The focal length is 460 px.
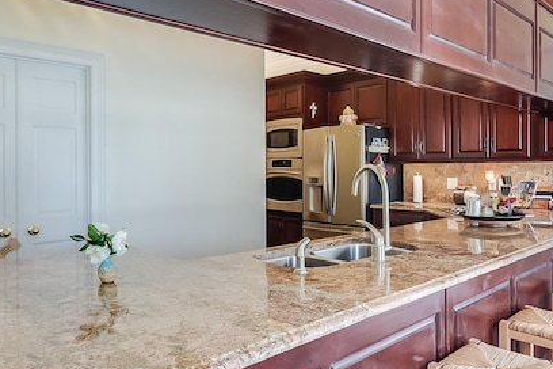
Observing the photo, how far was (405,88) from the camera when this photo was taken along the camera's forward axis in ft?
15.0

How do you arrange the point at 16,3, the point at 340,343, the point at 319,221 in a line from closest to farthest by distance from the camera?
the point at 340,343, the point at 16,3, the point at 319,221

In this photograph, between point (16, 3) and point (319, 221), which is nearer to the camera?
point (16, 3)

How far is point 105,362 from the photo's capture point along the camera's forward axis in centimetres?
86

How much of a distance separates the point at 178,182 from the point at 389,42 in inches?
91.1

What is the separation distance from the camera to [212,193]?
3718mm

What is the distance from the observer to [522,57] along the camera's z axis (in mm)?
2354

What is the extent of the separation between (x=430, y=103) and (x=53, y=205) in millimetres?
3309

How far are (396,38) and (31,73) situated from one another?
8.02 ft

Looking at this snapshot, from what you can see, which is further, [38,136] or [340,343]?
[38,136]

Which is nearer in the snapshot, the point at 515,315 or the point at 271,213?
the point at 515,315

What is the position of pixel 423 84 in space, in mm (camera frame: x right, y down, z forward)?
(749, -505, 2284)

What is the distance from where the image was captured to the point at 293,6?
1.26 meters

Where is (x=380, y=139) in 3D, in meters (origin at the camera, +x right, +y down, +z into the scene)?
(1.06, -0.46, 4.58)

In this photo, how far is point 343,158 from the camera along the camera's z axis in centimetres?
452

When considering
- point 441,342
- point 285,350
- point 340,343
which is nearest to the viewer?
point 285,350

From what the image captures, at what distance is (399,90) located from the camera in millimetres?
4615

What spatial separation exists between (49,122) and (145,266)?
1.81 m

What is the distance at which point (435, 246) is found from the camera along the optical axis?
81.4 inches

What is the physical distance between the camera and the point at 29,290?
143 cm

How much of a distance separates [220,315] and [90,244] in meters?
0.53

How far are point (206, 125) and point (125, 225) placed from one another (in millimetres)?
995

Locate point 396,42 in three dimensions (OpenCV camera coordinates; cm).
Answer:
(42, -49, 158)
